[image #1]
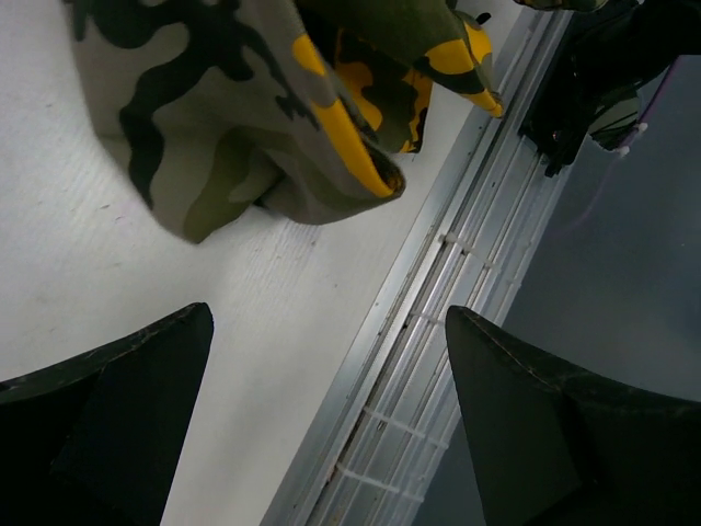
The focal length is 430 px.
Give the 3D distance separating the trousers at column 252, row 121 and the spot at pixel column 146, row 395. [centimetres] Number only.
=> 14.9
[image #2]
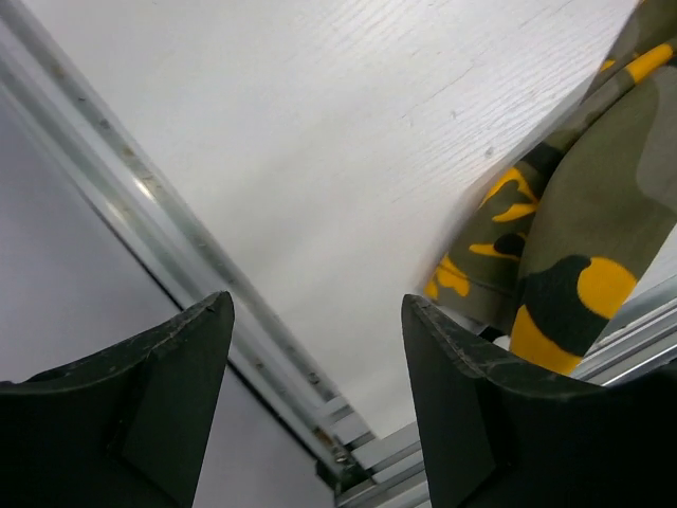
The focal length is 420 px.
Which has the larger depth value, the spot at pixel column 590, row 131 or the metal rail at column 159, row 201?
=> metal rail at column 159, row 201
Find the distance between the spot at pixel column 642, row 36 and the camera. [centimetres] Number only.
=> 20.8
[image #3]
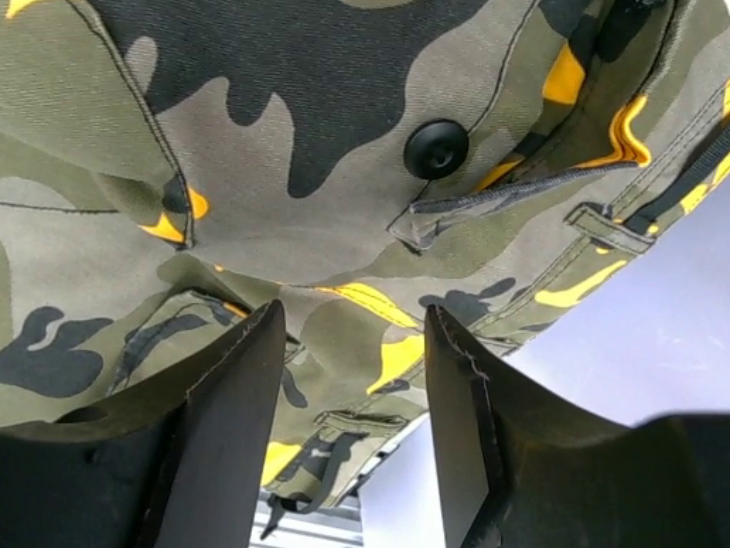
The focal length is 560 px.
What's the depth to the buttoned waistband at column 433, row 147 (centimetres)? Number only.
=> 15.3
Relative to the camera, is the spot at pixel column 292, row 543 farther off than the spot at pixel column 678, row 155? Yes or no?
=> Yes
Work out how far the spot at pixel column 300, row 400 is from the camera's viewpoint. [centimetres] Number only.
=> 27.5
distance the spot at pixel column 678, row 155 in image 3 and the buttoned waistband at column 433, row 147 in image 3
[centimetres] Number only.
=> 11.0
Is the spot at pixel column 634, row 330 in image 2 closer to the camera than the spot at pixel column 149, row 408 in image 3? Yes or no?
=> No
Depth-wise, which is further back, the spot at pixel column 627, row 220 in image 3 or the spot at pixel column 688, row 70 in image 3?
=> spot at pixel column 627, row 220 in image 3
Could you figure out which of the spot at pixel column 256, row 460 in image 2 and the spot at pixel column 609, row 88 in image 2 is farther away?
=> spot at pixel column 256, row 460 in image 2
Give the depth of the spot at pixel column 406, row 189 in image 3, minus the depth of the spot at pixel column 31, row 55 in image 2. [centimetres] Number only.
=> -5.8
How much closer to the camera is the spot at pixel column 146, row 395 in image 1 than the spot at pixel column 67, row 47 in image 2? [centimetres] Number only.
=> 10.0
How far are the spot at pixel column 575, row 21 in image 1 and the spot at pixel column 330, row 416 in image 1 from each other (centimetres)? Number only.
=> 43.4
